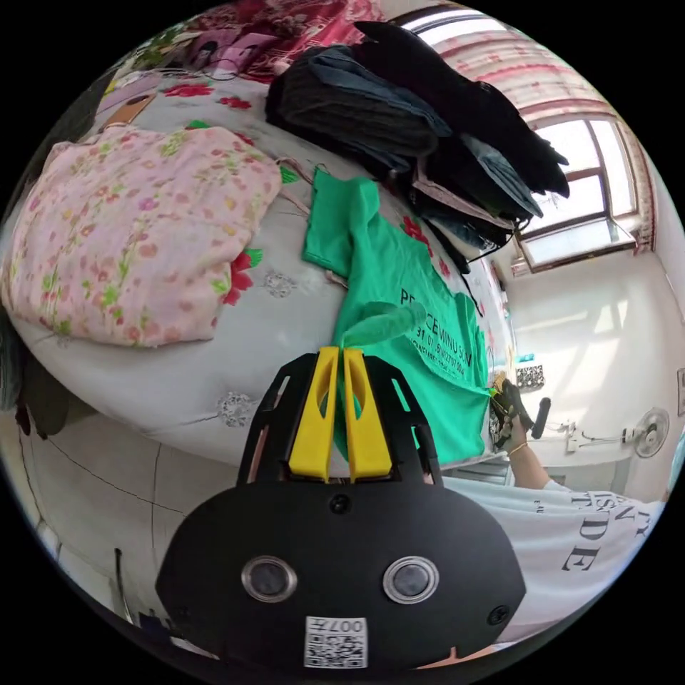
Give an estimate of the distance between pixel (x=199, y=451) and pixel (x=310, y=222). (in inches) About 12.7 in apart.
I want the one farther from the camera, pixel (x=199, y=451) or pixel (x=310, y=222). Pixel (x=310, y=222) is farther.
In this image, is pixel (x=390, y=269) over 20 in away from the camera? (yes/no) no
Pixel (x=491, y=222) from pixel (x=314, y=465), distance in inches? They're about 30.0 in apart.
Find the depth of pixel (x=314, y=465). (in inches) 2.4 in from the camera.
What distance separates pixel (x=491, y=222) from the camera in inches? Maybe 18.1 in.
I'm trying to figure out if pixel (x=230, y=432) or pixel (x=200, y=302) is closer to the camera. Which? Going with pixel (x=200, y=302).
